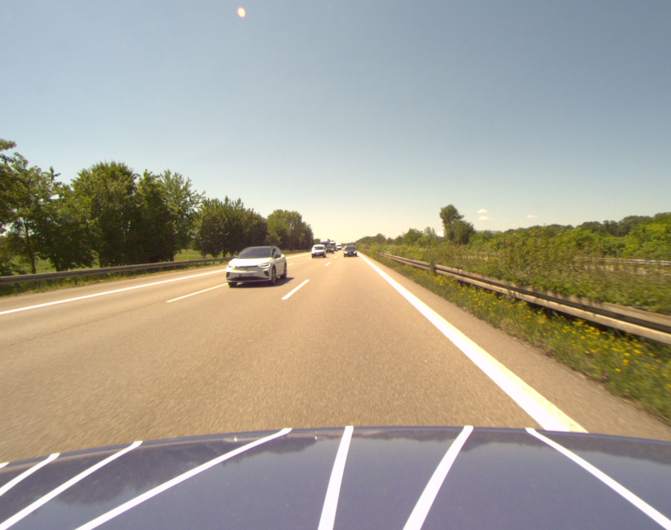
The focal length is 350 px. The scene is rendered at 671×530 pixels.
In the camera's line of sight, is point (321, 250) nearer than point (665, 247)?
No

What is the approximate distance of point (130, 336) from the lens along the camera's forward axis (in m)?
7.17

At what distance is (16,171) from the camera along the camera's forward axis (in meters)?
22.1

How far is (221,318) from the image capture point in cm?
868

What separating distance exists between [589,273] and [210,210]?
49258 millimetres

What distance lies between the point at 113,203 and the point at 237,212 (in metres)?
27.5

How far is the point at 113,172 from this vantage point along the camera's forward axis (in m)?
29.5

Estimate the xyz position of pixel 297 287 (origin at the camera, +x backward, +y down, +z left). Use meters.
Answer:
(-14.50, 0.87, 1.48)

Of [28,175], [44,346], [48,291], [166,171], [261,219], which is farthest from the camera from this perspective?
[261,219]

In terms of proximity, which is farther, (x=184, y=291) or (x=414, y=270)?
(x=414, y=270)

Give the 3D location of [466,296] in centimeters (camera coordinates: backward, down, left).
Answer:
(-894, 79, -341)

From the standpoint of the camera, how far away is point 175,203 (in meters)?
33.7

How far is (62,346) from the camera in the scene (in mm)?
6691

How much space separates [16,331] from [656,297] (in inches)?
474

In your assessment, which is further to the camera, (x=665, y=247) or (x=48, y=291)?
(x=665, y=247)

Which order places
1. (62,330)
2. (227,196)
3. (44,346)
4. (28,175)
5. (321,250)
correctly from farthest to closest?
(227,196) → (321,250) → (28,175) → (62,330) → (44,346)

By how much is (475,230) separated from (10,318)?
259 feet

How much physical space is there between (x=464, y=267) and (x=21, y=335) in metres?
11.1

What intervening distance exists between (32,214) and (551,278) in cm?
2571

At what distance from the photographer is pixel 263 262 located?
1462 centimetres

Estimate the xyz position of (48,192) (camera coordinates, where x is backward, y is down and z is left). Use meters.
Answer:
(-23.72, -4.81, 18.66)

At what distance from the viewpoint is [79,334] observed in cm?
764

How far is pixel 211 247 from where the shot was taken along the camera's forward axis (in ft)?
160
